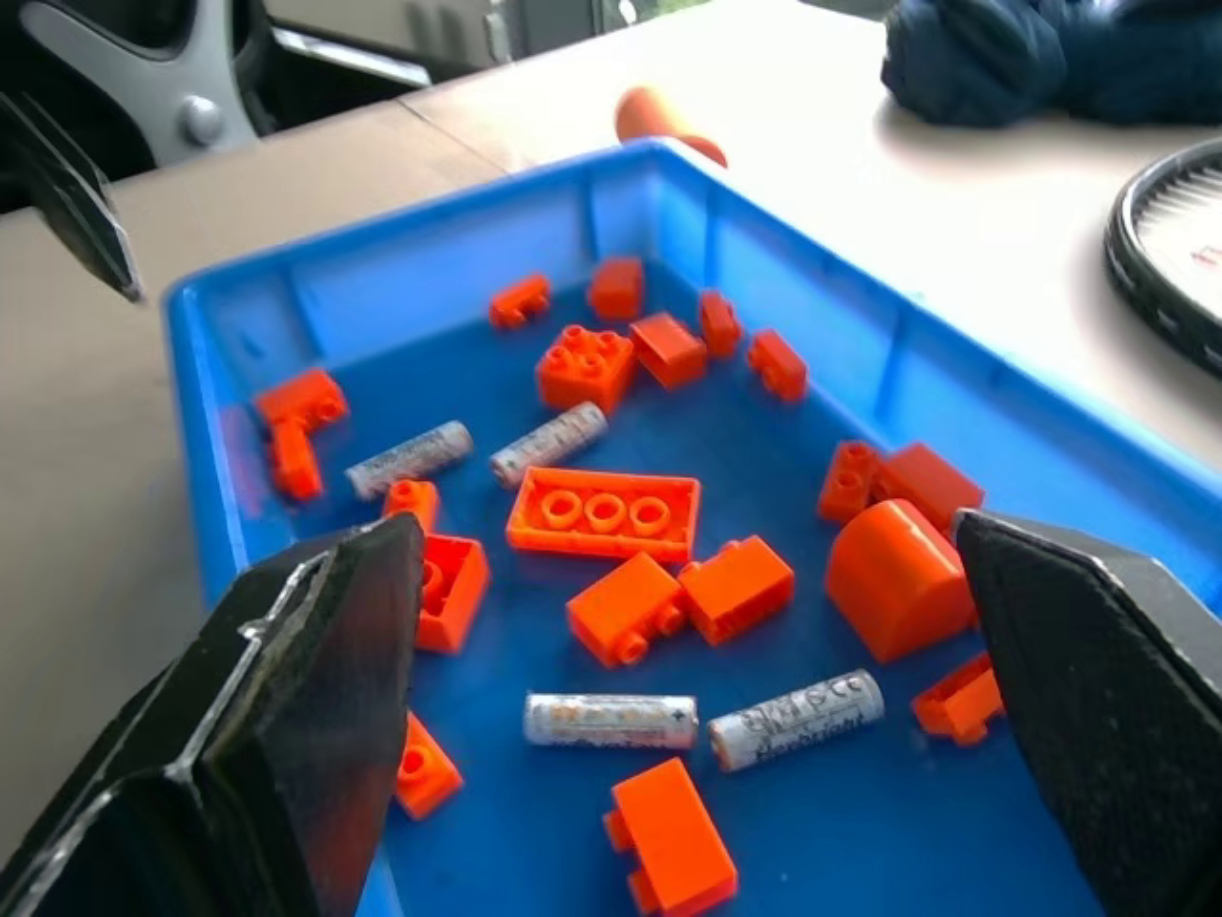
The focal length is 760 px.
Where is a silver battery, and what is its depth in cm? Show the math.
Pixel: (583, 421)
Edges: (496, 474), (602, 413)
Apparent span = √((602 - 496)² + (474 - 413)²) = 122 px
Actual span ≈ 4.7 cm
Distance from the camera = focal length × actual span / apparent span = 760 × 4.7 / 122 = 29.3 cm
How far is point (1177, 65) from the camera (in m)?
0.428
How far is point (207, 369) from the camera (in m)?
0.270
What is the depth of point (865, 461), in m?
0.255
